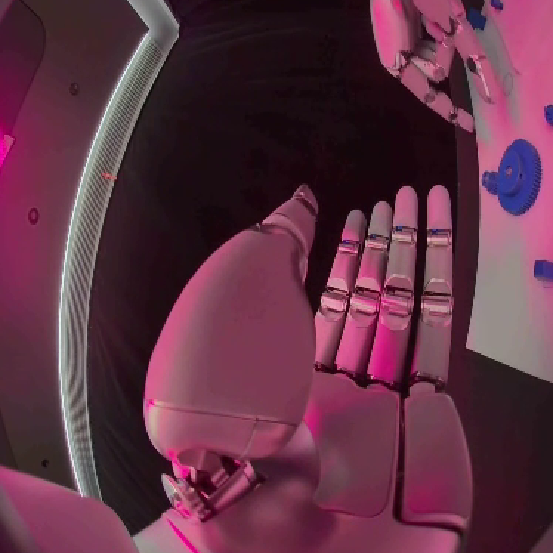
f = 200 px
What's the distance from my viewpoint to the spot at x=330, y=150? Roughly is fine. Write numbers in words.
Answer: Five hundred ninety-seven millimetres.
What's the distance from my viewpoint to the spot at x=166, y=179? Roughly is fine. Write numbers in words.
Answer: Eight hundred thirty millimetres.
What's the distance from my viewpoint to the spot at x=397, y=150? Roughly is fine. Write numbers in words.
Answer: Five hundred twenty-one millimetres.
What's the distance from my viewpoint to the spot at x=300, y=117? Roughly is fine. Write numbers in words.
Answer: Six hundred thirty-seven millimetres.
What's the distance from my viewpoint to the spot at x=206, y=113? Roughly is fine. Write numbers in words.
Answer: Seven hundred ninety millimetres.
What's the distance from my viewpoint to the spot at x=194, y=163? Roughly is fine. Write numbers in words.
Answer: Seven hundred seventy-eight millimetres.
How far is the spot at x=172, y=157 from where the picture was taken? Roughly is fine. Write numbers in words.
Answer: Eight hundred thirty-three millimetres.
